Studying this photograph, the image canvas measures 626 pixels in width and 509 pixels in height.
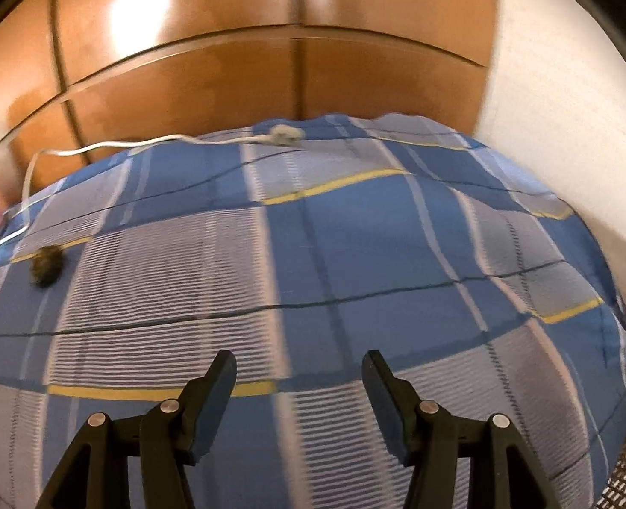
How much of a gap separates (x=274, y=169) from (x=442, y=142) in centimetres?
29.6

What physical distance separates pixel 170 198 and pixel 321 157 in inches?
5.94

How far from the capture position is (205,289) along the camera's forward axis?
159mm

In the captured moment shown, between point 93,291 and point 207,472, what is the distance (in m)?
0.161

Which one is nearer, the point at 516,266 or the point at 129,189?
the point at 516,266

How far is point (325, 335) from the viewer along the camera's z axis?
0.458 feet

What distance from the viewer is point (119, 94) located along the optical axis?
273 millimetres

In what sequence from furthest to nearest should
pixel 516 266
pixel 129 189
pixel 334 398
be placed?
pixel 129 189, pixel 516 266, pixel 334 398

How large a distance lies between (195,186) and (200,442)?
0.238 metres

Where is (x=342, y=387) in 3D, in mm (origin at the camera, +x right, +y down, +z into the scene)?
(16, 66, 118)

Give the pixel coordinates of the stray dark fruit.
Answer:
(47, 267)

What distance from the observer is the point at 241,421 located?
0.337 feet

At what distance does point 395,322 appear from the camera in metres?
0.147

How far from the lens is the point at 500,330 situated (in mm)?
139

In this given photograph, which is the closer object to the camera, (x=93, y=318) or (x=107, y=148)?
(x=93, y=318)

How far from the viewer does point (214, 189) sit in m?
0.236

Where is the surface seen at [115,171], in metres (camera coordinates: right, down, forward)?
(-0.268, -0.125, 0.276)

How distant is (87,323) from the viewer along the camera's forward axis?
132mm
